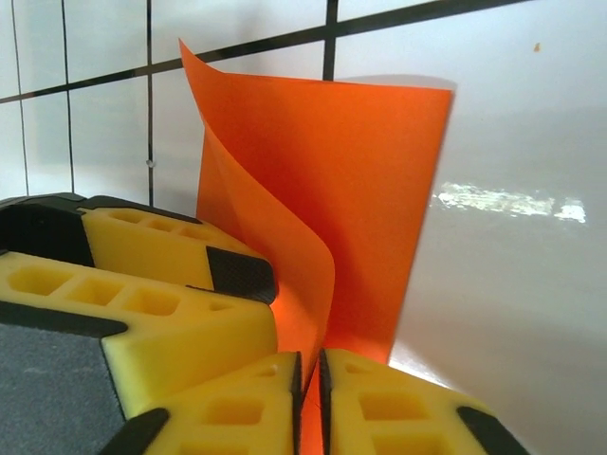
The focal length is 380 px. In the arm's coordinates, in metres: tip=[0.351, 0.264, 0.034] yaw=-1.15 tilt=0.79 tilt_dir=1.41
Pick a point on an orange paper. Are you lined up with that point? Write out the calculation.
Orange paper: at (317, 172)
Going straight down, the gripper lands at: (356, 346)
Offset right in the picture: about -0.012 m
Offset up in the picture: about 0.051 m
Picture right, in the arm's axes = (cos(yaw), sin(yaw)) = (cos(-1.15), sin(-1.15)) = (0.408, -0.913)
Picture up, in the arm's axes = (-sin(yaw), cos(yaw)) = (0.913, 0.408)
Move = offset right * picture right + offset up * picture up = -0.012 * (0.408, -0.913) + 0.051 * (0.913, 0.408) = (0.042, 0.032) m
Goal = tip + move = (0.351, 0.264) + (0.042, 0.032) = (0.393, 0.296) m
Distance to move = sqrt(0.042^2 + 0.032^2) = 0.053 m
Lined up (within 0.02 m)? 0.053 >= 0.02, so no
